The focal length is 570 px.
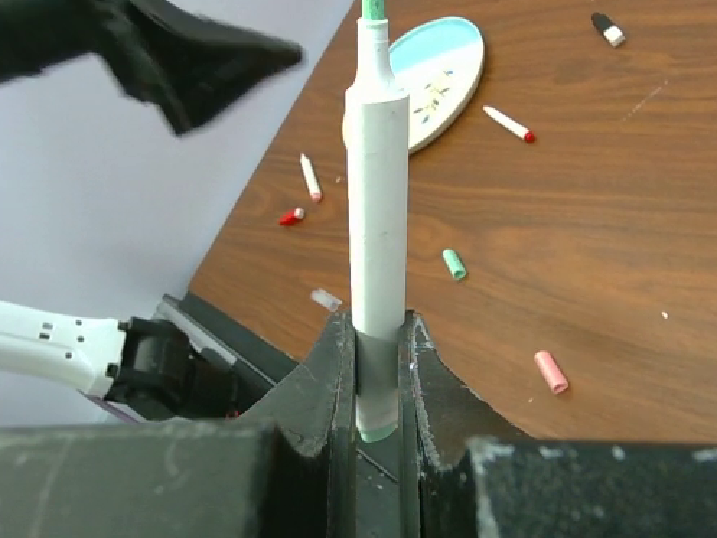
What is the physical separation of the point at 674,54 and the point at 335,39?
0.57 meters

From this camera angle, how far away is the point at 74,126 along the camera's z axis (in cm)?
75.5

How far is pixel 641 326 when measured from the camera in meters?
0.38

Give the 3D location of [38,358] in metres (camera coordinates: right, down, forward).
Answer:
(-0.282, 0.079, 0.510)

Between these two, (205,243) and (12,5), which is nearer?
(12,5)

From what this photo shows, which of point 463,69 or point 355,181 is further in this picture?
point 463,69

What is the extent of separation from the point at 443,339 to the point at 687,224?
0.21 meters

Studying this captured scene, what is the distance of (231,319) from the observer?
29.42 inches

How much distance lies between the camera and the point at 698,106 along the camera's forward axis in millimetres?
422

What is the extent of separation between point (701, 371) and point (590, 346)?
74 mm

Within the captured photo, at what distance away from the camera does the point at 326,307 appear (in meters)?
0.62

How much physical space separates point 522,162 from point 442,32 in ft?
0.85

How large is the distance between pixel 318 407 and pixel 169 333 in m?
0.53

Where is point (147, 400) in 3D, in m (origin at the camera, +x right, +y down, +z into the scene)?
(-0.202, 0.126, 0.554)

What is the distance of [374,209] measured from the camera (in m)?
0.12

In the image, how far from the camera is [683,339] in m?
0.36

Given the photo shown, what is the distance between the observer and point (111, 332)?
1.787ft

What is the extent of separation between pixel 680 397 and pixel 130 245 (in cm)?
73.0

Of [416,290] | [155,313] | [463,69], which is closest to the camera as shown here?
[416,290]

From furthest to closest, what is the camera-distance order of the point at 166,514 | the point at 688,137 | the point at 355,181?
the point at 688,137 → the point at 355,181 → the point at 166,514

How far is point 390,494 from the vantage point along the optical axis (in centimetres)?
45.9

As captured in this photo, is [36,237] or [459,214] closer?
[459,214]

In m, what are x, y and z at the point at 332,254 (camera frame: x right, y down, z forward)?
(-0.029, -0.017, 0.656)
